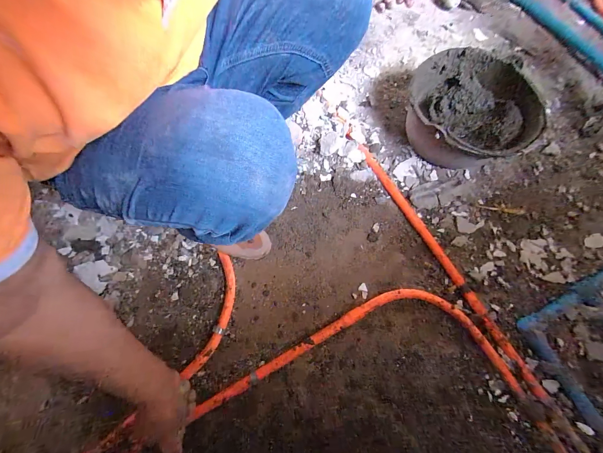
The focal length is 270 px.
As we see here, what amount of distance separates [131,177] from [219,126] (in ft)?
0.354

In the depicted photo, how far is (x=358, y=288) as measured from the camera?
59.6 centimetres

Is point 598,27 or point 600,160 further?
point 598,27

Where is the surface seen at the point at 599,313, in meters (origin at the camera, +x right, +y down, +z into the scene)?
(0.620, 0.182, 0.552)

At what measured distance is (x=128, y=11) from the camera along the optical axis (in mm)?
175

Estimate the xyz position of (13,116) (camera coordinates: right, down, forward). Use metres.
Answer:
(-0.156, -0.060, 0.144)

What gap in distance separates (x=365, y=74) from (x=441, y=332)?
71.9 cm

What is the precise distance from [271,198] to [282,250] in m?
0.394

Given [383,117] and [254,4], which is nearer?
[254,4]

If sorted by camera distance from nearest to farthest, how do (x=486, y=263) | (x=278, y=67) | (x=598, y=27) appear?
1. (x=278, y=67)
2. (x=486, y=263)
3. (x=598, y=27)

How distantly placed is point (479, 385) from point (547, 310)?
23.6cm

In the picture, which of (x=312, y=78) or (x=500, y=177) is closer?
(x=312, y=78)

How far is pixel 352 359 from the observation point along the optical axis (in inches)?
21.39

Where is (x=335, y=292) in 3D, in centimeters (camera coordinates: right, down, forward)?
(7.5, 14.8, 59.6)

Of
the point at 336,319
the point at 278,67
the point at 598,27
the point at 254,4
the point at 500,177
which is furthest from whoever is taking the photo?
the point at 598,27

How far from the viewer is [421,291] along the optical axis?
1.892 feet

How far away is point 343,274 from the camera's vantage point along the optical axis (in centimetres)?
60.8

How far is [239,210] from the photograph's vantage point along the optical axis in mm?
232

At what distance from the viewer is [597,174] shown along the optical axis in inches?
27.26

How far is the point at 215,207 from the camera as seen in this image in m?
0.227

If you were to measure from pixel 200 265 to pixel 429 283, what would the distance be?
0.519 m

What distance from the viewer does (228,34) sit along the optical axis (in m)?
0.348

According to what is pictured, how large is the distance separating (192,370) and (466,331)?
56.2cm
